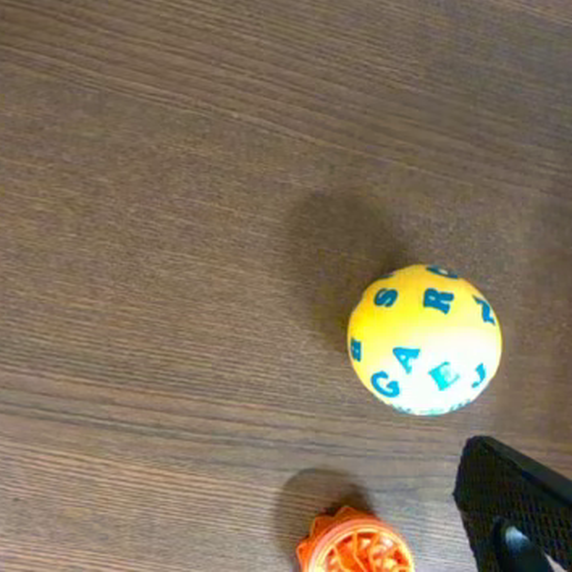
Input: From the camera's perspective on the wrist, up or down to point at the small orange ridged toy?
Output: Pointing the TCP at the small orange ridged toy means moving it in the image down.
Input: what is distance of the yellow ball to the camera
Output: The yellow ball sits 21.1 cm from the camera.
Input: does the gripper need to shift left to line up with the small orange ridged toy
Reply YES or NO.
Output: NO
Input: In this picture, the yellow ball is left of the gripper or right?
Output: With respect to the fingers, the yellow ball is located on the right.
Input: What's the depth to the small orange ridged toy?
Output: From where the picture was taken, the small orange ridged toy is about 24.1 cm away.
